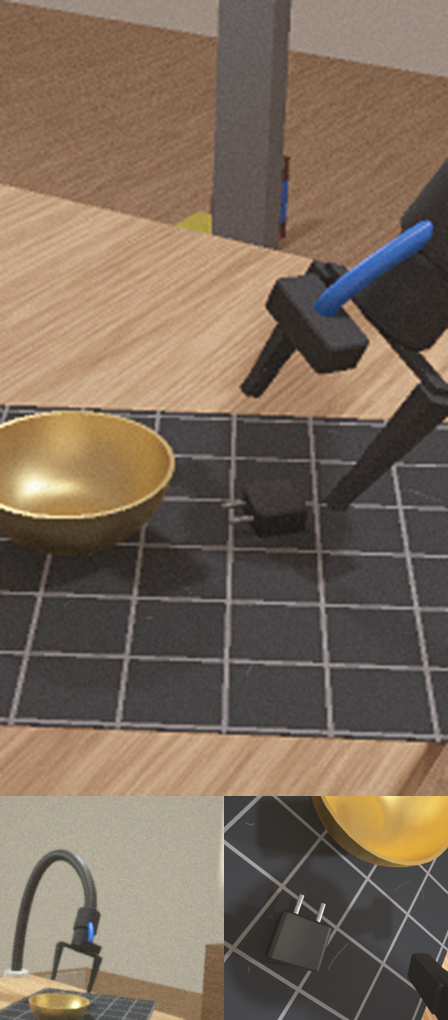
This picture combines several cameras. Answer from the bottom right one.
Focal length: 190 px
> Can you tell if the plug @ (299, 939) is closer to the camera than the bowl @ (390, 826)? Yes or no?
Yes
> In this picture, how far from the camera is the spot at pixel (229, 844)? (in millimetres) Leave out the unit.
141
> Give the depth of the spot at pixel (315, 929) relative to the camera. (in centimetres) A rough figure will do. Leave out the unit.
14
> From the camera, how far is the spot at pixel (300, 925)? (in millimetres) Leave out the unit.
134
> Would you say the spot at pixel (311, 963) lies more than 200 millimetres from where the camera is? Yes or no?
No
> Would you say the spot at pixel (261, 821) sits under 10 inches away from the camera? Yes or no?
Yes
